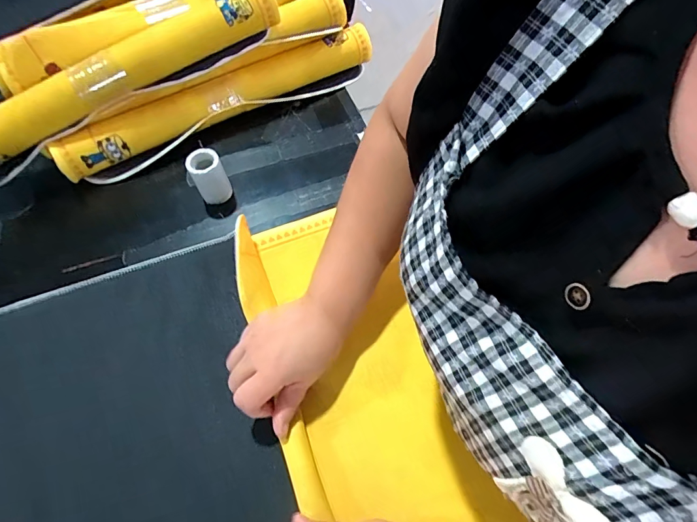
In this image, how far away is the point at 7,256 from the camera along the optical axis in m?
0.514

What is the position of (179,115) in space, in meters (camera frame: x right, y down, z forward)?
(-0.249, -0.214, 0.592)

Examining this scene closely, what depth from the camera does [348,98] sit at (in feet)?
2.137

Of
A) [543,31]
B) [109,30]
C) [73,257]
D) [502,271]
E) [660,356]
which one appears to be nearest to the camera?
[660,356]

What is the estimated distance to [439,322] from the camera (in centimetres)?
25.4

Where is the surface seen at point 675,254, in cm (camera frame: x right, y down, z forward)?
(13.0, -0.2, 16.0)

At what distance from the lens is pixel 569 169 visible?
18.3cm

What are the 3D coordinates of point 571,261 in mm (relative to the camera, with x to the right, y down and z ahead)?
(107, 0, 192)

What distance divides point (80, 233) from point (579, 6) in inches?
22.67

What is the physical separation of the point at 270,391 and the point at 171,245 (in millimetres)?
280

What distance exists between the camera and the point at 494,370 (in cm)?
22.1

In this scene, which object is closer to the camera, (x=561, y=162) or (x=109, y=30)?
(x=561, y=162)

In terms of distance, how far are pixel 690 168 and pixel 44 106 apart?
65.6cm

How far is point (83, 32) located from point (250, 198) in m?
0.334

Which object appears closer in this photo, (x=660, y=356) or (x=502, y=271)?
(x=660, y=356)

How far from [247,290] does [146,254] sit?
19.0 centimetres

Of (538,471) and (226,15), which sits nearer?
(538,471)

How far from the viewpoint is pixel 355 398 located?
394 millimetres

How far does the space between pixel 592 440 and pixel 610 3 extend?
0.610 feet

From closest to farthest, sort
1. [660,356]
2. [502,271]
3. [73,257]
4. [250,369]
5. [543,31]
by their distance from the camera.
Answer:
[660,356] → [543,31] → [502,271] → [250,369] → [73,257]

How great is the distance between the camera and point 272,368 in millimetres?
345

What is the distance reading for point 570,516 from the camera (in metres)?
0.181

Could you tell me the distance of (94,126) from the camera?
543 mm
